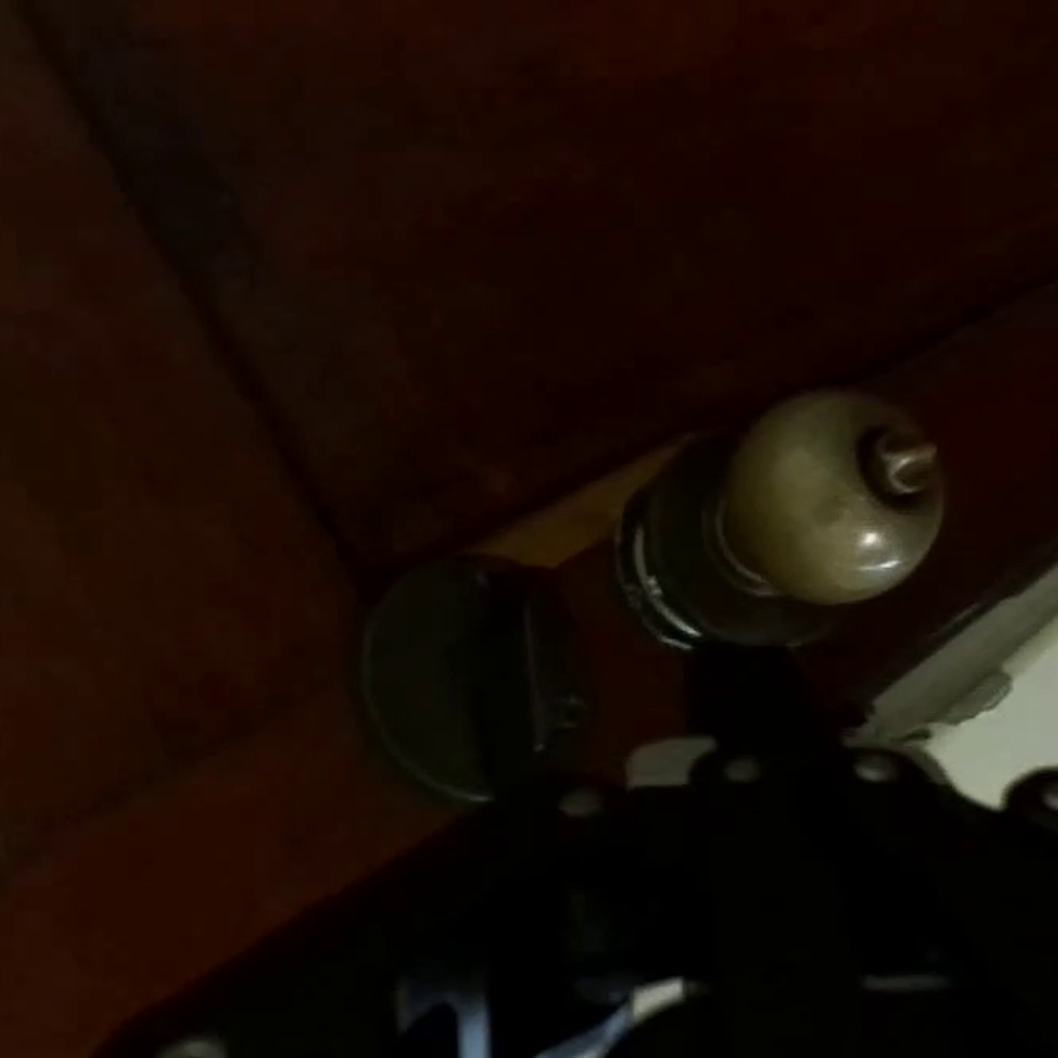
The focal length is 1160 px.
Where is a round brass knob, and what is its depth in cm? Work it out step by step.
Location: (831, 487)
Edges: (727, 474), (940, 520)
Apparent size = √((940 - 727)² + (520 - 474)²) = 218 px
Actual size ≈ 5.1 cm
Depth = focal length × actual size / apparent size = 1160 × 5.1 / 218 = 27.1 cm
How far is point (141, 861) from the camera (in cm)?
24.4
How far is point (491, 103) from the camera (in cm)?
37.4
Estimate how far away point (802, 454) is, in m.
0.270
